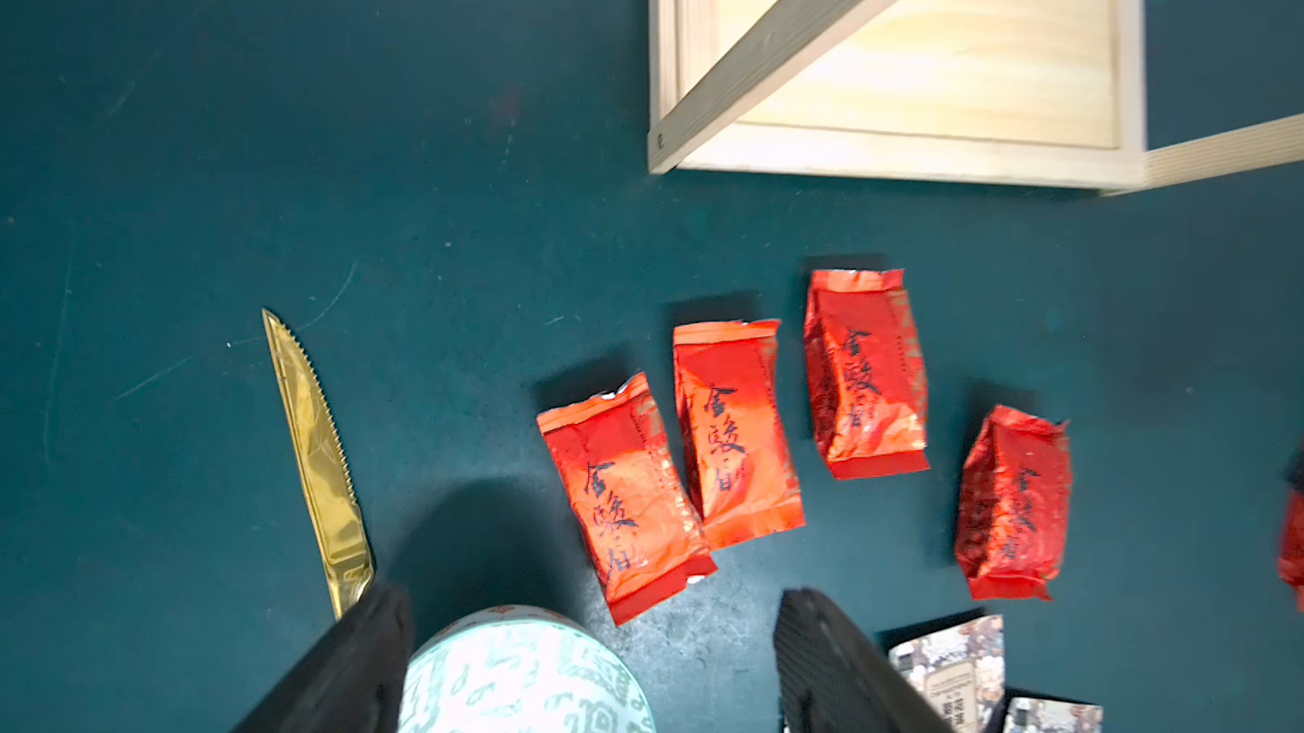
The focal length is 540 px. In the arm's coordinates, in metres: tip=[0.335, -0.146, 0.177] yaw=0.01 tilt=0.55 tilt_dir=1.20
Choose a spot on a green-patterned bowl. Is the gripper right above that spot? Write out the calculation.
Green-patterned bowl: pixel (526, 717)
Where the gripper would land: (518, 443)
Gap right in the image ≈ 0.004 m
Gap up in the image ≈ -0.116 m
Image right, in the arm's axes = (cos(yaw), sin(yaw)) = (cos(0.01), sin(0.01)) = (1.000, 0.010)
Image up, in the arm's axes = (-sin(yaw), cos(yaw)) = (-0.010, 1.000)
Move = gap right × image right + gap up × image up = 0.004 × (1.000, 0.010) + (-0.116) × (-0.010, 1.000) = (0.005, -0.116) m
New position = tip + move = (0.335, -0.146) + (0.005, -0.116) = (0.340, -0.262) m
Length of the move = √(0.005² + (-0.116)²) = 0.116 m
Lined up (within 0.02 m)? 0.116 ≥ 0.02, so no
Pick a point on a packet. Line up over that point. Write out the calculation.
Packet: pixel (744, 490)
Where the gripper would land: (518, 443)
Gap right in the image ≈ 0.108 m
Gap up in the image ≈ -0.022 m
Image right, in the arm's axes = (cos(yaw), sin(yaw)) = (cos(0.01), sin(0.01)) = (1.000, 0.010)
Image up, in the arm's axes = (-sin(yaw), cos(yaw)) = (-0.010, 1.000)
Move = gap right × image right + gap up × image up = 0.108 × (1.000, 0.010) + (-0.022) × (-0.010, 1.000) = (0.108, -0.021) m
New position = tip + move = (0.335, -0.146) + (0.108, -0.021) = (0.443, -0.167) m
Length of the move = √(0.108² + (-0.021)²) = 0.110 m
Lined up already (within 0.02 m)? 0.110 ≥ 0.02, so no
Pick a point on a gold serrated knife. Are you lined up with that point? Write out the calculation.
Gold serrated knife: pixel (312, 430)
Where the gripper would land: (518, 443)
Gap right in the image ≈ -0.090 m
Gap up in the image ≈ 0.010 m
Image right, in the arm's axes = (cos(yaw), sin(yaw)) = (cos(0.01), sin(0.01)) = (1.000, 0.010)
Image up, in the arm's axes = (-sin(yaw), cos(yaw)) = (-0.010, 1.000)
Move = gap right × image right + gap up × image up = -0.090 × (1.000, 0.010) + 0.010 × (-0.010, 1.000) = (-0.090, 0.009) m
New position = tip + move = (0.335, -0.146) + (-0.090, 0.009) = (0.245, -0.137) m
Length of the move = √((-0.090)² + 0.009²) = 0.090 m
Lined up (within 0.02 m)? 0.090 ≥ 0.02, so no
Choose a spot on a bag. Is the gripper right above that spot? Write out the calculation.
Bag: pixel (868, 380)
Where the gripper would land: (518, 443)
Gap right in the image ≈ 0.173 m
Gap up in the image ≈ 0.027 m
Image right, in the arm's axes = (cos(yaw), sin(yaw)) = (cos(0.01), sin(0.01)) = (1.000, 0.010)
Image up, in the arm's axes = (-sin(yaw), cos(yaw)) = (-0.010, 1.000)
Move = gap right × image right + gap up × image up = 0.173 × (1.000, 0.010) + 0.027 × (-0.010, 1.000) = (0.173, 0.029) m
New position = tip + move = (0.335, -0.146) + (0.173, 0.029) = (0.508, -0.117) m
Length of the move = √(0.173² + 0.029²) = 0.175 m
Lined up (within 0.02 m)? 0.175 ≥ 0.02, so no
